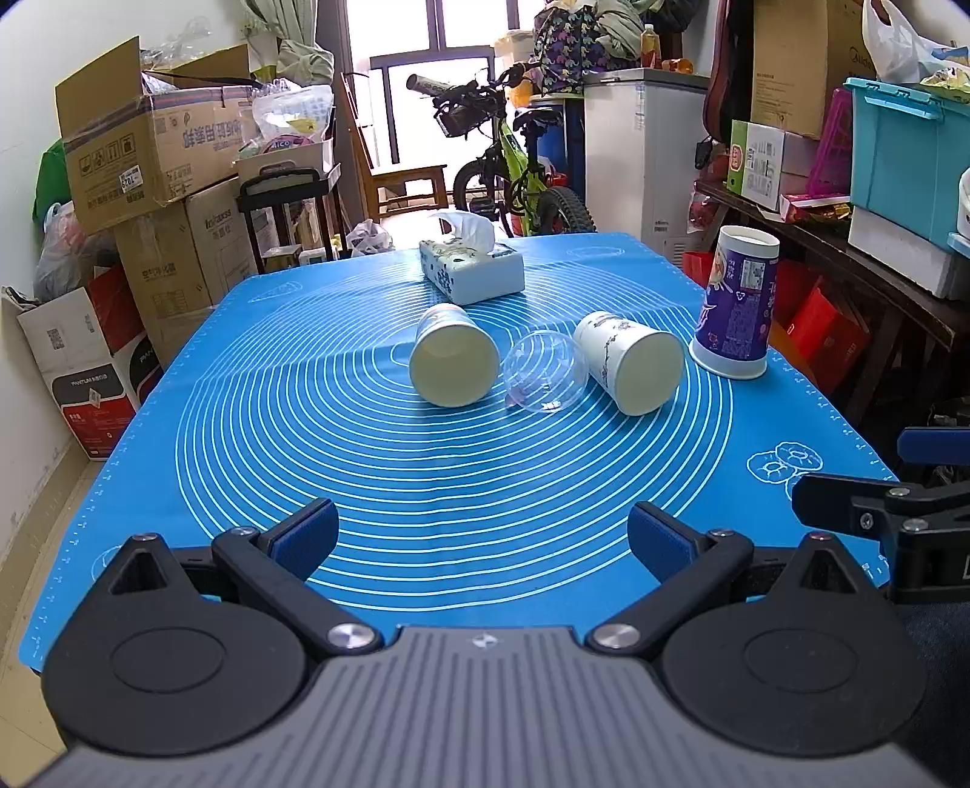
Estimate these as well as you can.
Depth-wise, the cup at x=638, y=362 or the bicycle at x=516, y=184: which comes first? the cup
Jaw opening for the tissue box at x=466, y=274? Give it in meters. approximately 0.063 m
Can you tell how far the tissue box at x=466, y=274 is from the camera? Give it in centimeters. approximately 49.3 cm
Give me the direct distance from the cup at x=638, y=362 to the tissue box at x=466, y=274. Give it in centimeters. approximately 25.0 cm
